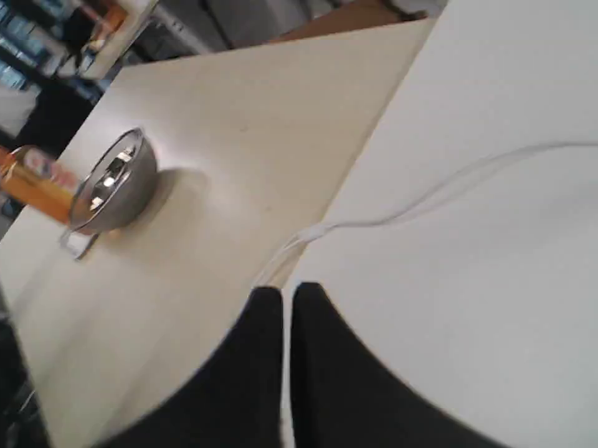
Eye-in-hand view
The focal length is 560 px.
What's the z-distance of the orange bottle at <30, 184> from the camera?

1110 mm.

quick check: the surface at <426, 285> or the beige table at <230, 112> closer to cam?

The surface at <426, 285>.

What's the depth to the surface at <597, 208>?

430 mm.

